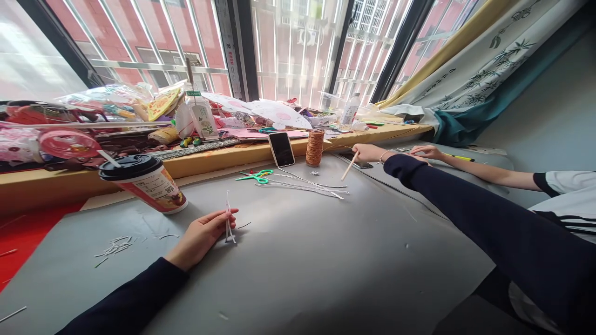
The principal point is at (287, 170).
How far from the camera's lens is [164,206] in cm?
34.3

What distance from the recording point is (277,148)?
0.547 meters

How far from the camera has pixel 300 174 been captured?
52.0 cm

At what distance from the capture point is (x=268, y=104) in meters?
0.776

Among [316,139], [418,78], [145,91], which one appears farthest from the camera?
[418,78]

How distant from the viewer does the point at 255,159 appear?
0.570 metres

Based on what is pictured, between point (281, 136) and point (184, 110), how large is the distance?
36.0 cm

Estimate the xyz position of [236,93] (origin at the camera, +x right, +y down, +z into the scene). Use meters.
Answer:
(-0.324, -0.653, 0.939)

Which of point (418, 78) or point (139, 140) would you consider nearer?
point (139, 140)

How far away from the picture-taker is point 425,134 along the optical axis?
1.101 m

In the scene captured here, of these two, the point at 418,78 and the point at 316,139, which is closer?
the point at 316,139

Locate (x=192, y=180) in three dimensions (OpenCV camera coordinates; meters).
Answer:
(-0.324, 0.041, 0.505)

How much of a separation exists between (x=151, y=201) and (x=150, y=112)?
2.020 feet

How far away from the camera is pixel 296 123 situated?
73.7cm

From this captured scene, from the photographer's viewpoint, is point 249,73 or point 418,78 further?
point 418,78

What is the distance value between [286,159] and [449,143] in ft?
4.389

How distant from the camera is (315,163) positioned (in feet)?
1.838

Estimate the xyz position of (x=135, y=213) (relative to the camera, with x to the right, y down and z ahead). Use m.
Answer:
(-0.398, 0.146, 0.386)

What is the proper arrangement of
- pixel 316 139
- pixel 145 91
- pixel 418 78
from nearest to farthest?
pixel 316 139 → pixel 145 91 → pixel 418 78

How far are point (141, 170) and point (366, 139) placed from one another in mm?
855

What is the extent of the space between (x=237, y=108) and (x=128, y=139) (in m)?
0.437

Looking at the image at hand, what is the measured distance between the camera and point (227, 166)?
55.2 centimetres

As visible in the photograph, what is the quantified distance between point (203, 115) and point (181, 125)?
9.0 centimetres
